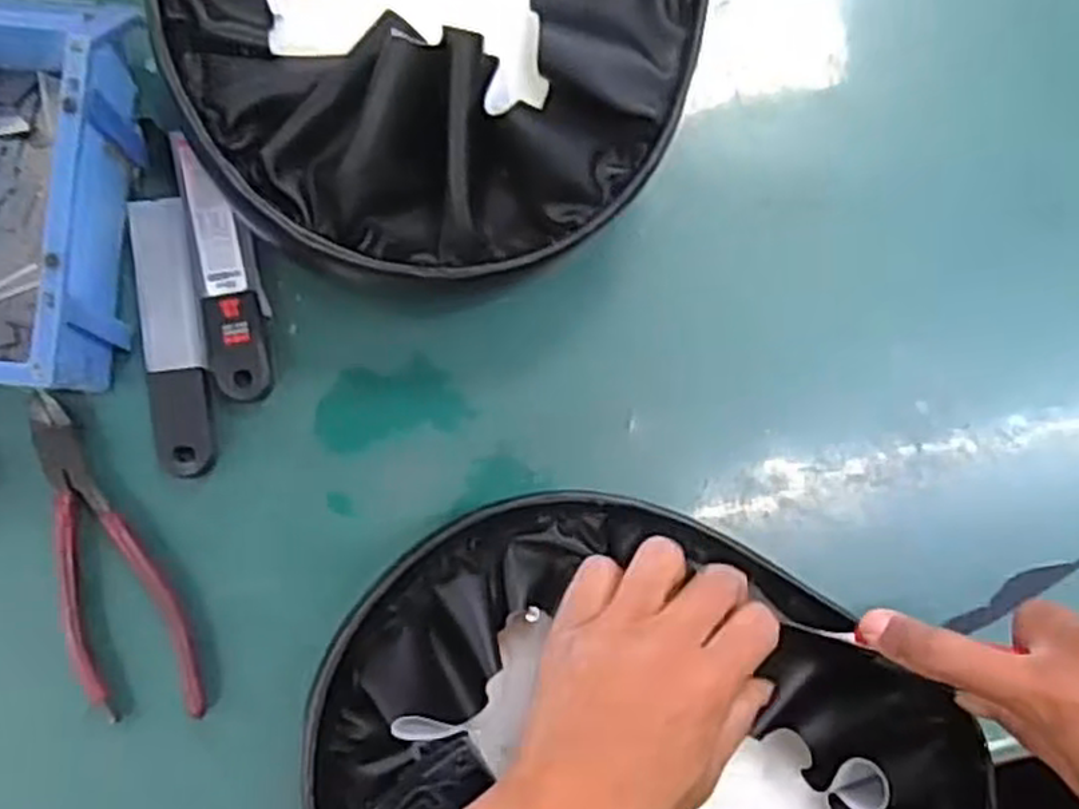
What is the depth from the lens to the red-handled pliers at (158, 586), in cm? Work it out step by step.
Edges: (42, 391), (115, 721)
True size across the view ≈ 15.6 cm
Apparent size = sqrt((115 - 42)^2 + (721 - 391)^2) = 338 px
Focal length ≈ 940 px
Depth = focal length * true size / apparent size = 940 * 15.6 / 338 = 43.4 cm
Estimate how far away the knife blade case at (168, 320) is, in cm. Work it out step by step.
Edges: (155, 199), (190, 478)
True size across the view ≈ 13.1 cm
Apparent size = sqrt((190 - 155)^2 + (478 - 199)^2) = 281 px
Depth = focal length * true size / apparent size = 940 * 13.1 / 281 = 43.8 cm
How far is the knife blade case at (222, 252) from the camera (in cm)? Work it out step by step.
Edges: (188, 144), (234, 402)
True size across the view ≈ 12.3 cm
Apparent size = sqrt((234 - 188)^2 + (402 - 144)^2) = 262 px
Depth = focal length * true size / apparent size = 940 * 12.3 / 262 = 44.1 cm
